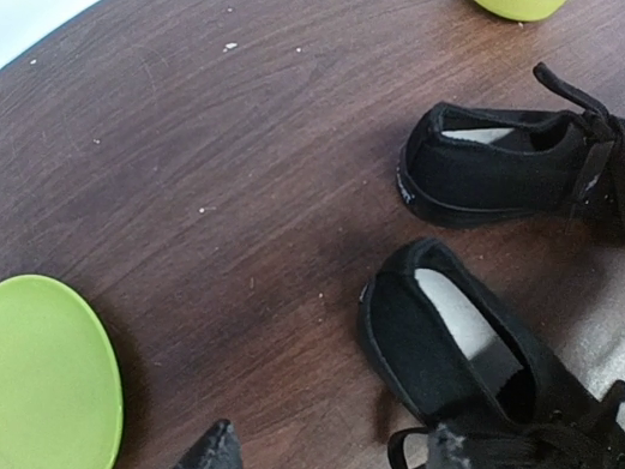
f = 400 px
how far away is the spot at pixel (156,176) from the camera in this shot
Depth: 25.6 centimetres.

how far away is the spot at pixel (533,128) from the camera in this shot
Depth: 19.2 centimetres.

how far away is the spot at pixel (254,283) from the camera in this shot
Depth: 22.8 centimetres.

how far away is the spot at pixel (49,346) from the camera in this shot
Depth: 21.4 centimetres.

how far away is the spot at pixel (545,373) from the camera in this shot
Depth: 14.5 centimetres.

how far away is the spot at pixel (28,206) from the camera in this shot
Depth: 25.5 centimetres.

